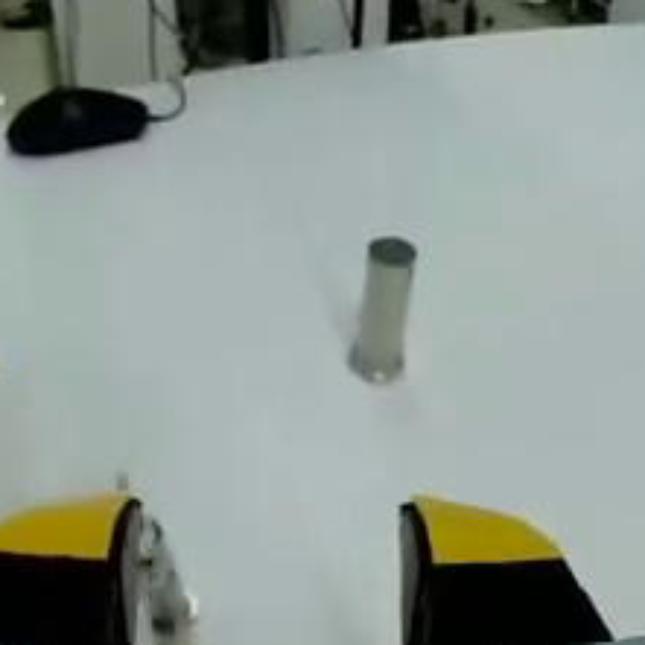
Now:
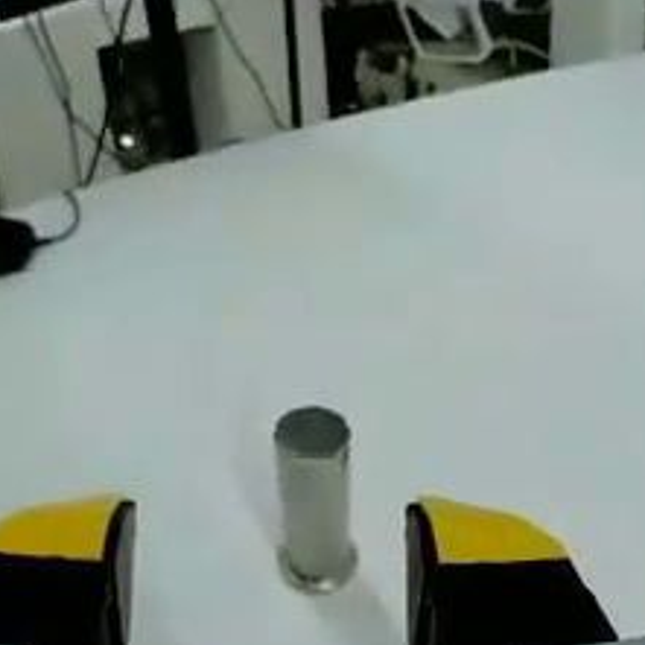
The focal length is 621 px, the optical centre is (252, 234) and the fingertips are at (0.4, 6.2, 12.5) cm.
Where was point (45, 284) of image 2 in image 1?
[153, 157]
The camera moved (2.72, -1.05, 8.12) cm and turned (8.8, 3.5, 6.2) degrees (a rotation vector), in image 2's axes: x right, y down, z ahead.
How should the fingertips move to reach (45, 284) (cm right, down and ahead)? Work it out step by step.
Same point in image 1: (153, 157)
Lens distortion: too large to triangulate
Depth ≈ 35.1 cm
Right of the camera ≈ -12.2 cm
Down from the camera ≈ 3.0 cm
From the fingertips = (right, down, depth) − fingertips = (-12.2, 3.0, 35.1) − (0.4, 6.2, 12.5) = (-12.6, -3.2, 22.6) cm
Between the fingers? no
